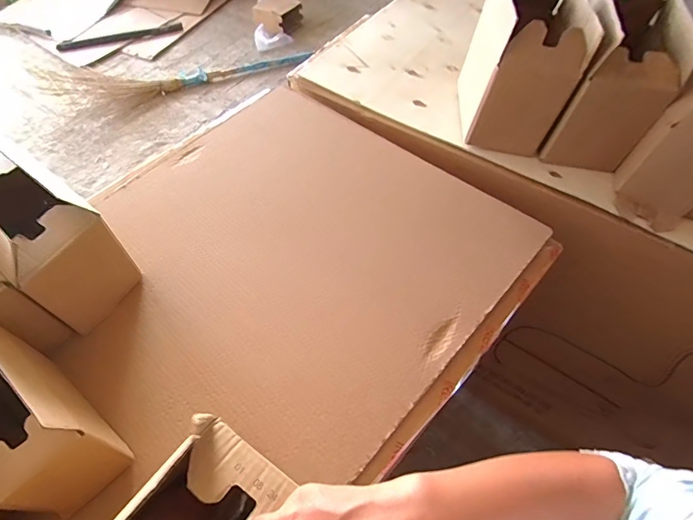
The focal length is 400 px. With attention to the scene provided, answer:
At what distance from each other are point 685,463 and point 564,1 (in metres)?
1.097

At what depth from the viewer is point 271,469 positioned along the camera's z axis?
0.330m

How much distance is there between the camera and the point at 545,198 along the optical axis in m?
0.807

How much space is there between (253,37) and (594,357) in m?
2.520

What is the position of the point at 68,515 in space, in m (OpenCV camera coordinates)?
(-0.333, 0.305, 0.423)

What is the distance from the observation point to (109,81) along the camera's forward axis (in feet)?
6.761

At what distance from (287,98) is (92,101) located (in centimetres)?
173.7

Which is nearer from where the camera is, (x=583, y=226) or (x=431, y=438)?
(x=583, y=226)

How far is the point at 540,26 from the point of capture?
66.7cm

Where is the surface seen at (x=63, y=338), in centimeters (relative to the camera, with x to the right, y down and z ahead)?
(-42.4, 11.8, 54.2)

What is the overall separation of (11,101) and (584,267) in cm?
265.5

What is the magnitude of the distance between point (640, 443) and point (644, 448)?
1.5 cm

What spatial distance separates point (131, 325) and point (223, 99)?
74.60 inches

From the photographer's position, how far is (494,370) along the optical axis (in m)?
1.197

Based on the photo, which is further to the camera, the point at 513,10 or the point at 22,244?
the point at 513,10

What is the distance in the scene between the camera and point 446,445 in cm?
123.6

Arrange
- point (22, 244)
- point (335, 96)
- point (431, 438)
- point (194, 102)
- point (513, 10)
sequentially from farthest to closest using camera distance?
point (194, 102) → point (431, 438) → point (335, 96) → point (513, 10) → point (22, 244)

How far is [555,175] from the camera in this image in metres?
0.792

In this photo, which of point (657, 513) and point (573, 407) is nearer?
point (657, 513)

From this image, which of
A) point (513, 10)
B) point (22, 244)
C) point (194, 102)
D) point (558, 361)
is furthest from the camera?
point (194, 102)

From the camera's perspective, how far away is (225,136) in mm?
805

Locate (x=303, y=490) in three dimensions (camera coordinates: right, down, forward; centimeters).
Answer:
(-3.0, 15.8, 26.1)

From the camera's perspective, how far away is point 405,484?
27.1 cm
